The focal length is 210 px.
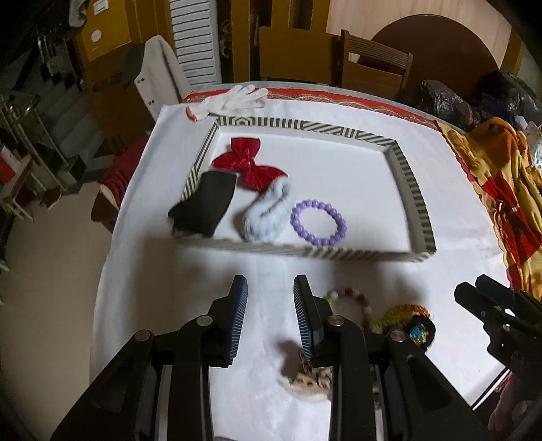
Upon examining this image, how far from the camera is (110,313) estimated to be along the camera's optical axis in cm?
19.2

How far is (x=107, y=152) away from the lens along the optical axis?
56.89 inches

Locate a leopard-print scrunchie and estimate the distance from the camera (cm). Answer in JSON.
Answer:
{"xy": [312, 383], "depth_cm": 15.4}

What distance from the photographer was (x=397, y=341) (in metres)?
0.061

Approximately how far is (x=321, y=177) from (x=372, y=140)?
14.0 centimetres

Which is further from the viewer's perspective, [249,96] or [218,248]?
[249,96]

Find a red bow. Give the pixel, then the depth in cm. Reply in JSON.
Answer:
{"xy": [251, 166], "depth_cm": 27.7}

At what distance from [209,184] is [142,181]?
0.521 feet

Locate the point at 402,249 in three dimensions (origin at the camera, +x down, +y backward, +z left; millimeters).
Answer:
(30, -249, -184)

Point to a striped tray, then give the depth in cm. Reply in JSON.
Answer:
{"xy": [305, 251], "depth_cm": 21.8}

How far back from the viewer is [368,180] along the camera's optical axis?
304 mm

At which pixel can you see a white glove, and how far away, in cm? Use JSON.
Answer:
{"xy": [230, 100], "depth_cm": 39.8}

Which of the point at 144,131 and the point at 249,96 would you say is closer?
the point at 249,96

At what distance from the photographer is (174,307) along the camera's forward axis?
20.5 centimetres

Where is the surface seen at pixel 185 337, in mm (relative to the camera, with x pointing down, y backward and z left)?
(41, -66, 32)

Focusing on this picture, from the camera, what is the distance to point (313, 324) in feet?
0.251

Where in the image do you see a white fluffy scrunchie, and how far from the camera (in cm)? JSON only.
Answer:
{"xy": [268, 214], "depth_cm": 21.0}

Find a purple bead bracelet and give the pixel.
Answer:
(318,222)

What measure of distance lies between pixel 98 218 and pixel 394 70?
1.534 metres

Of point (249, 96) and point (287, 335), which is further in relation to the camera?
point (249, 96)

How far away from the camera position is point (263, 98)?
1.353ft

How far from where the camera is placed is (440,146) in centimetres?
40.2

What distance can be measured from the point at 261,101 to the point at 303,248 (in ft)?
1.170
